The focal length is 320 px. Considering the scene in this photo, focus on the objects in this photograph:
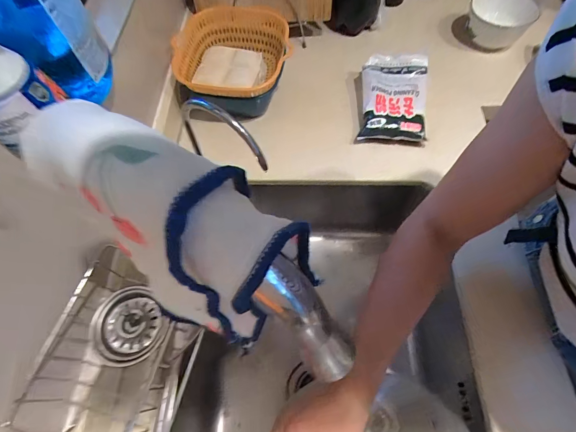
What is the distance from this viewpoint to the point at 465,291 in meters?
0.449

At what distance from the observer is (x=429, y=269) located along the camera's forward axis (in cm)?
36.1

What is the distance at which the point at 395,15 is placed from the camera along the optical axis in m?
0.776

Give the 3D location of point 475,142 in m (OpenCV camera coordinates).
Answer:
(0.188, -0.074, 0.320)

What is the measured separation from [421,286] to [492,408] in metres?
0.192

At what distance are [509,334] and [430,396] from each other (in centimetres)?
13.5

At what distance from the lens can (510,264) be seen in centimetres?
44.4

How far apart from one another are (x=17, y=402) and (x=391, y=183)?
0.553 m

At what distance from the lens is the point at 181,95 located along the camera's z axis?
1.879 feet

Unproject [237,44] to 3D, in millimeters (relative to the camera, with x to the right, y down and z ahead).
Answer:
(-100, -337, 626)

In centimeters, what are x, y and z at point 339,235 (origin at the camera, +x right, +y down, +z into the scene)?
(11.2, 4.2, 69.5)

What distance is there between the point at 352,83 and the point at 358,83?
0.060 ft

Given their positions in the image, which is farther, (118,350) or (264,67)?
(264,67)

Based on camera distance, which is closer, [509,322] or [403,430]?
[403,430]

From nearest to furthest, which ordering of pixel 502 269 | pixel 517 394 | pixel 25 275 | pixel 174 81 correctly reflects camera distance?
pixel 25 275, pixel 517 394, pixel 502 269, pixel 174 81

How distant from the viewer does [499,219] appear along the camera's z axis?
0.327 meters

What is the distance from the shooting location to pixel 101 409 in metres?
0.383

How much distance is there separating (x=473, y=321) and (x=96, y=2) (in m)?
0.742

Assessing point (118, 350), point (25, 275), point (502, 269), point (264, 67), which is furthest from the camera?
point (264, 67)

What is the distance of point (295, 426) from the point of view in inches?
11.87

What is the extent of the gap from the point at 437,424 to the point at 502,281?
0.686 ft

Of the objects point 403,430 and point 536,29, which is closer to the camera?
point 403,430

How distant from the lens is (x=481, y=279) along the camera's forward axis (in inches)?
17.64
